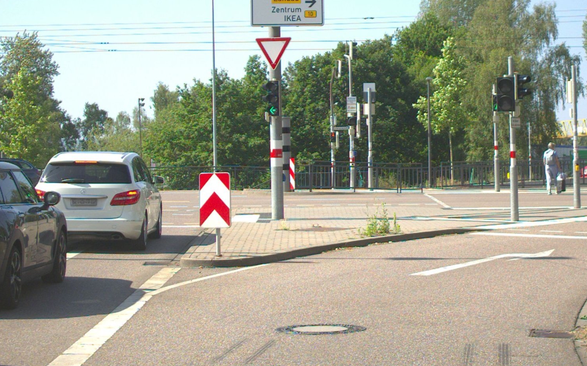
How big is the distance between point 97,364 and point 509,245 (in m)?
13.2

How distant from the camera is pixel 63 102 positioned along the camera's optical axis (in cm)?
7454

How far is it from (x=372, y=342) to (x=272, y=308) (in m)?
2.65

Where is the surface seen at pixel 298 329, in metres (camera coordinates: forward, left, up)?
(11.96, -0.04, -1.29)

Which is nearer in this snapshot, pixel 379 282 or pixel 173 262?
pixel 379 282

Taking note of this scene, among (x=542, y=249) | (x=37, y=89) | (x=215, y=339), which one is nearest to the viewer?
(x=215, y=339)

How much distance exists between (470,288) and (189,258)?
5.94m

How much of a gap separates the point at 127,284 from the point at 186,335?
4.26 metres

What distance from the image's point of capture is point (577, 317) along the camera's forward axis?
1248 cm

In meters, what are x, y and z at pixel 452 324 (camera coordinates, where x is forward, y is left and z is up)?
(11.95, -1.41, -1.25)

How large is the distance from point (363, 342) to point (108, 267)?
7946mm

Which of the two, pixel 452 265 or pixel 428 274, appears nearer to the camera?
pixel 428 274

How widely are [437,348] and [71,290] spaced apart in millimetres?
5978

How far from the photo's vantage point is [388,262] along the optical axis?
19028 mm

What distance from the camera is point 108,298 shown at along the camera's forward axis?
14.5m

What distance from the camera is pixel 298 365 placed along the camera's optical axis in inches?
384

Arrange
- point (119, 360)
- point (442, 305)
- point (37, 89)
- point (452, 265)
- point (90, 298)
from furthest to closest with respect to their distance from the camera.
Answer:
point (37, 89)
point (452, 265)
point (90, 298)
point (442, 305)
point (119, 360)

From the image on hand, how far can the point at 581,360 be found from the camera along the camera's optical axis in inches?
389

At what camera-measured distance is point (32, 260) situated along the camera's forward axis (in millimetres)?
12742

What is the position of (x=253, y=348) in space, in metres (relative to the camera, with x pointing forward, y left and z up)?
(10.67, 0.32, -1.30)

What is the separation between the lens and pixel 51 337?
11.3 m

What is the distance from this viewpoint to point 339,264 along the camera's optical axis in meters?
18.8

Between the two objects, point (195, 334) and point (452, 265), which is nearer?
point (195, 334)
